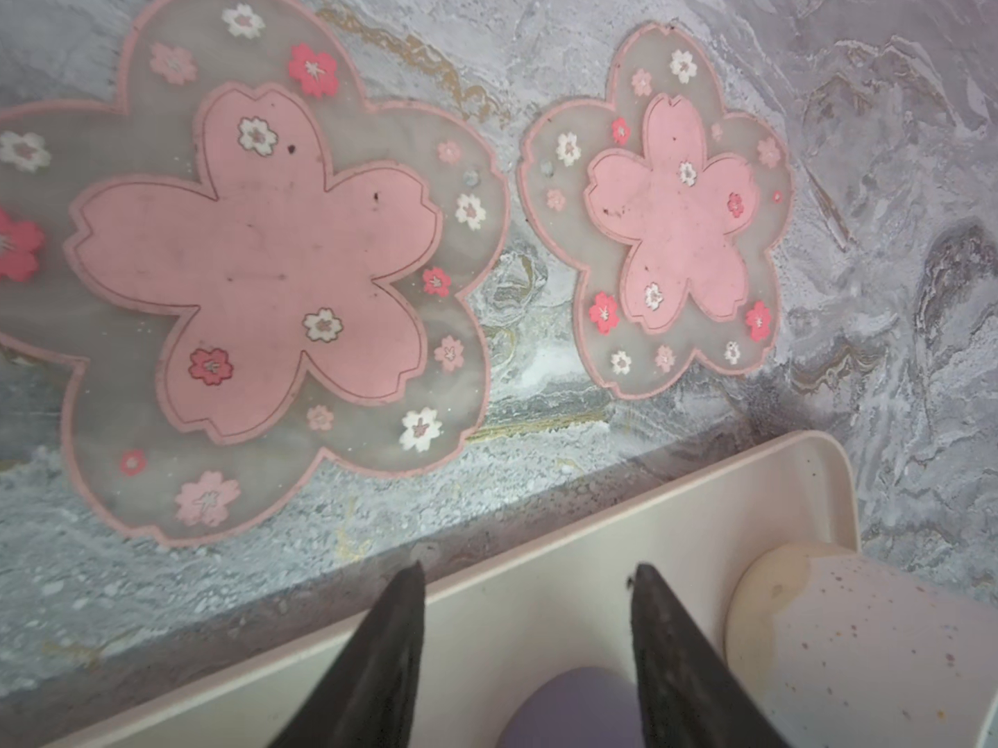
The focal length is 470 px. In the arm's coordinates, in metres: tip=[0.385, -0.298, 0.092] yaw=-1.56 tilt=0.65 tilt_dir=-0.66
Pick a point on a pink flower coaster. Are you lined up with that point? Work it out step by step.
Pink flower coaster: at (230, 240)
Spot straight below the gripper: (428, 484)
Error right in the image ≈ -0.060 m
Error up in the image ≈ 0.075 m
Image right, in the arm's axes = (cos(yaw), sin(yaw)) = (cos(-1.56), sin(-1.56)) = (0.011, -1.000)
Image up, in the arm's axes = (-sin(yaw), cos(yaw)) = (1.000, 0.011)
Move = error right * image right + error up * image up = -0.060 * (0.011, -1.000) + 0.075 * (1.000, 0.011) = (0.074, 0.061) m
Goal = tip + move = (0.385, -0.298) + (0.074, 0.061) = (0.459, -0.237) m
Distance to move = sqrt(0.074^2 + 0.061^2) = 0.096 m
Lined up (within 0.02 m)? 0.096 >= 0.02, so no
